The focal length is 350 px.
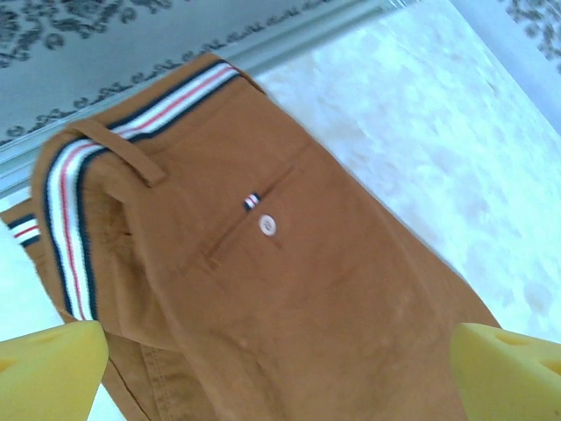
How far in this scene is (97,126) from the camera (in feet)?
0.578

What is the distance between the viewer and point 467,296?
0.320 metres

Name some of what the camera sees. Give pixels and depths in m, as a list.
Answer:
- buttoned back pocket (268, 226): 0.247 m
- cloth (307, 289): 0.253 m
- striped waistband (74, 220): 0.177 m

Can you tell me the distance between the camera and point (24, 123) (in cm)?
29.2

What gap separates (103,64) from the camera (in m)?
0.297

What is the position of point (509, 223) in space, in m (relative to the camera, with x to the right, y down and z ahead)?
(0.258, 0.011, 0.375)

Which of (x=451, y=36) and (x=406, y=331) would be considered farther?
(x=451, y=36)

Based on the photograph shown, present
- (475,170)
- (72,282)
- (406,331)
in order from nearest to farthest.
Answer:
(72,282) → (406,331) → (475,170)

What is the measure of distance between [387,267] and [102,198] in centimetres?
21.5

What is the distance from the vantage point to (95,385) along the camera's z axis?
90 mm

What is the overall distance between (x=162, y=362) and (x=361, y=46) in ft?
1.231

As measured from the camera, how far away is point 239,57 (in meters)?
0.362

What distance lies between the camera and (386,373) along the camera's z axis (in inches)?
9.97

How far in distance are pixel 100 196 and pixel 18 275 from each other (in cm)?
12.4

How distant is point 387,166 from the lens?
1.155ft

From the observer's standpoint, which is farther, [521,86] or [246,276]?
[521,86]

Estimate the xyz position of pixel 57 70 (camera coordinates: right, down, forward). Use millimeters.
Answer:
(-174, -114, 272)

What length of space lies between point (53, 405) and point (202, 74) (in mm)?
212
